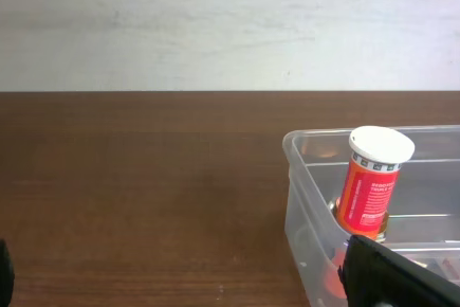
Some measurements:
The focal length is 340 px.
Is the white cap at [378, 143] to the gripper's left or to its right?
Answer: right
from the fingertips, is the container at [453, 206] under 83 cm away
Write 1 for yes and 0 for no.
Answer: 1
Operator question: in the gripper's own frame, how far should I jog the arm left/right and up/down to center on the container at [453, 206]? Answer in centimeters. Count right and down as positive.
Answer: 26.5, 13.7
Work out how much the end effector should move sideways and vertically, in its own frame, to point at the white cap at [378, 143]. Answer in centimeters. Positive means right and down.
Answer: 11.7, 2.2
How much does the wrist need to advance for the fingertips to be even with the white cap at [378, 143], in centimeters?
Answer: 10.9
